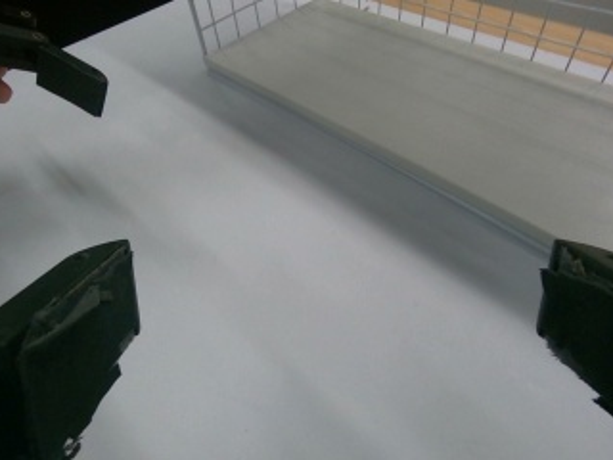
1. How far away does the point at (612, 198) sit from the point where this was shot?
That's 23.5 cm.
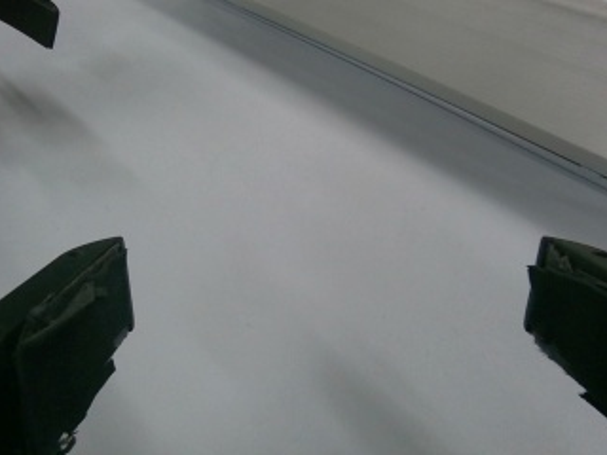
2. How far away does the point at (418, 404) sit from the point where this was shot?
That's 15.4 cm.
